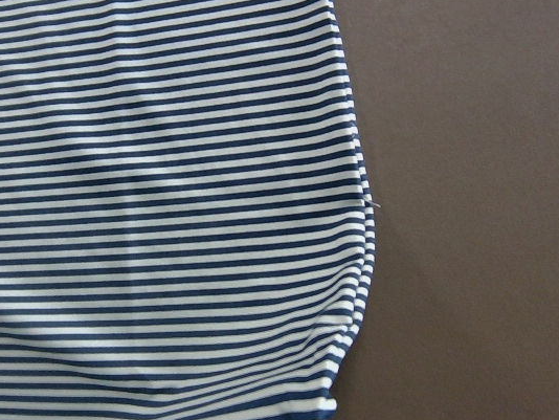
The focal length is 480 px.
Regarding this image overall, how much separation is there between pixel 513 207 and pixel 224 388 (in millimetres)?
147

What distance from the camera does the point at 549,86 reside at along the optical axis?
0.218 m

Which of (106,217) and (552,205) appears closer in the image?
(552,205)

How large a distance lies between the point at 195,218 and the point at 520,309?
0.491 ft

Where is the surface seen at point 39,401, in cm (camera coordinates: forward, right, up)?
(22.8, -11.4, -9.1)

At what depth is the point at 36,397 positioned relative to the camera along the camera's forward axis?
0.750 ft

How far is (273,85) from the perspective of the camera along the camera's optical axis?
0.772 feet

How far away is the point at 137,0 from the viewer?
0.251m

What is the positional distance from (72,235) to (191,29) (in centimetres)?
12.0

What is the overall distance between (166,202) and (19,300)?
8.8 centimetres

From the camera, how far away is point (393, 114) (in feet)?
0.739

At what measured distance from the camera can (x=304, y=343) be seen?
20.3 cm

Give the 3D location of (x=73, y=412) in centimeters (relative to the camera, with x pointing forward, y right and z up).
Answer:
(22.3, -9.5, -9.4)

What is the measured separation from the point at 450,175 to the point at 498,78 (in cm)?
5.0

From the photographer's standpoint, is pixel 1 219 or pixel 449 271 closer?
pixel 449 271

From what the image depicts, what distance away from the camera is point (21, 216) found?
24.6 cm

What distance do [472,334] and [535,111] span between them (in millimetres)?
102

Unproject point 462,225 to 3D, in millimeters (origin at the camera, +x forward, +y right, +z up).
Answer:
(217, 81, -7)

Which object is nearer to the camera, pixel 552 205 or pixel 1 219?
pixel 552 205

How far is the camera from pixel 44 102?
0.820 feet

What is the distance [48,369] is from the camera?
23.0cm
